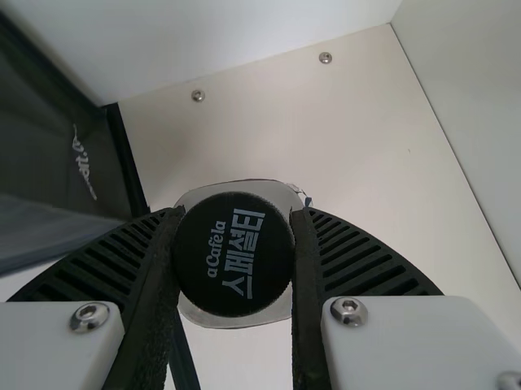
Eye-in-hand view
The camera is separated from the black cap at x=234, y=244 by 3.6 in.
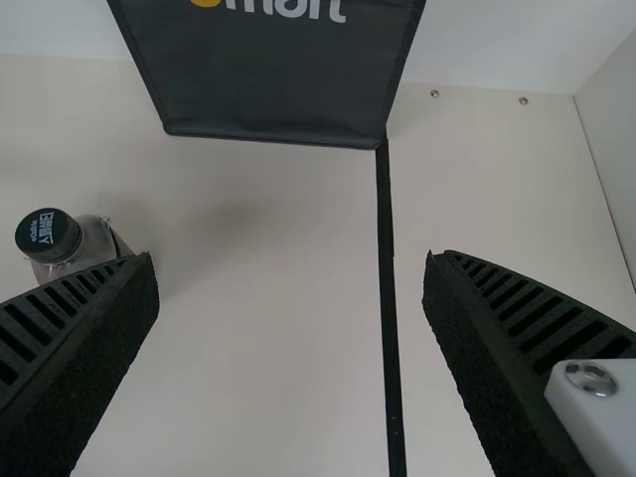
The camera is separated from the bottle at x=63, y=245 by 11.2 in.
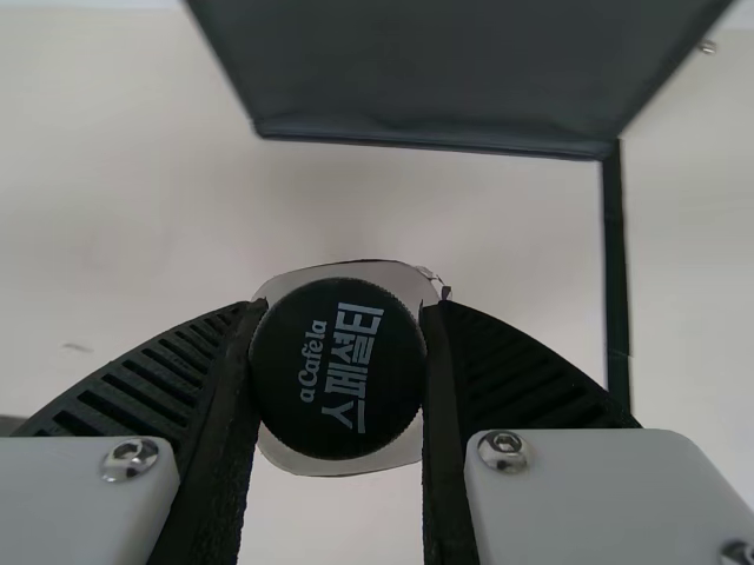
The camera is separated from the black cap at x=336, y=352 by 3.6 in.
